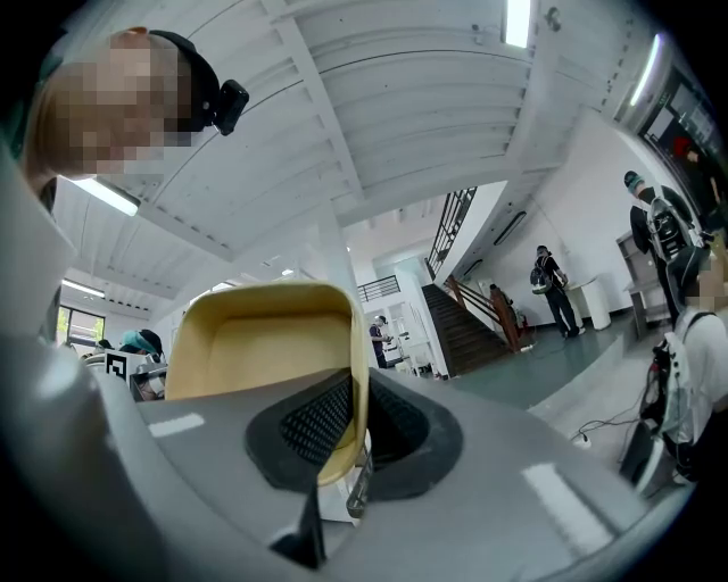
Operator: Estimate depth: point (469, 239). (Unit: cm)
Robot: 341.1 centimeters, roughly.
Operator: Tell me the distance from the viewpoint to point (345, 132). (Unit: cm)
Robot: Maybe 123.2 centimeters.
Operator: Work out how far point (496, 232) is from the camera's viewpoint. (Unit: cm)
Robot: Maybe 355.7 centimeters.
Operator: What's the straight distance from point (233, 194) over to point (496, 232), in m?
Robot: 5.170 meters
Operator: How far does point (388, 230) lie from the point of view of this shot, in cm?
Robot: Approximately 858.6 centimeters.
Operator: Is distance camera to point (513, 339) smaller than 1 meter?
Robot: Nope.
